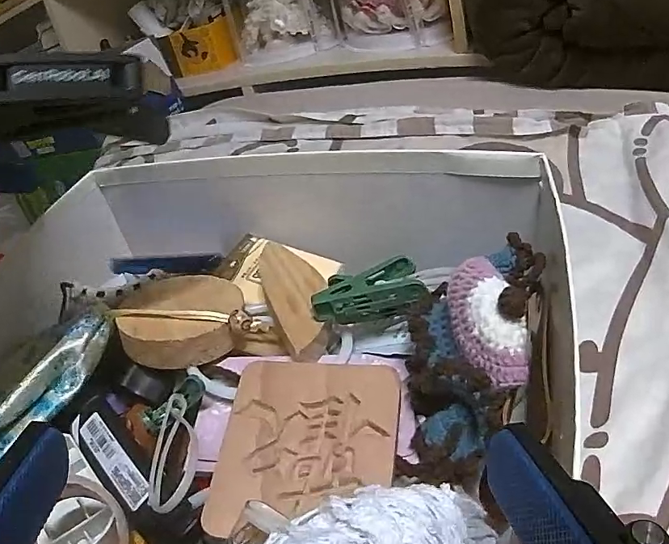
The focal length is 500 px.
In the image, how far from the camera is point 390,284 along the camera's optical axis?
0.765ft

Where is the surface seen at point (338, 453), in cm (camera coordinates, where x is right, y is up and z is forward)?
(0.2, -6.3, 16.6)

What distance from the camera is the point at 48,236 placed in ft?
0.968

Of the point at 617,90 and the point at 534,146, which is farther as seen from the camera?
the point at 617,90

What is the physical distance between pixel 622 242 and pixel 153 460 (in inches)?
13.48

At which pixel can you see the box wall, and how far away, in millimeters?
[325,193], 293 millimeters

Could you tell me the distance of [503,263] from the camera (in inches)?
8.11

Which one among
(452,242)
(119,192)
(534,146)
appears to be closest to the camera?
(452,242)

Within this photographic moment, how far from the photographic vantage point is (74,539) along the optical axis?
16.0 centimetres

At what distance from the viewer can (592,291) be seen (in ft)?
1.016

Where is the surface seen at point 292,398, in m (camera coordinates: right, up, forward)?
(-0.015, -0.048, 0.183)

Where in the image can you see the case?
(167,263)

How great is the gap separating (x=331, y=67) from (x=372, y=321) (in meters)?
0.561

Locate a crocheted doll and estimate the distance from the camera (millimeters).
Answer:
(490, 318), 183 millimeters

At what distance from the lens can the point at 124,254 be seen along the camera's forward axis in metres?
0.371

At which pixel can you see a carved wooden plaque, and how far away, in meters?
(309,448), 0.169 meters

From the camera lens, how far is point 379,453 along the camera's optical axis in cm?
16.3

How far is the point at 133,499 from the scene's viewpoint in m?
0.169

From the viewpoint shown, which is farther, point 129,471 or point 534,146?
point 534,146

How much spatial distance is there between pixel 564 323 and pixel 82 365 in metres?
0.206

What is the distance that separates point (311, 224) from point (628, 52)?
18.34 inches

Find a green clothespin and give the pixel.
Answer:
(377, 282)
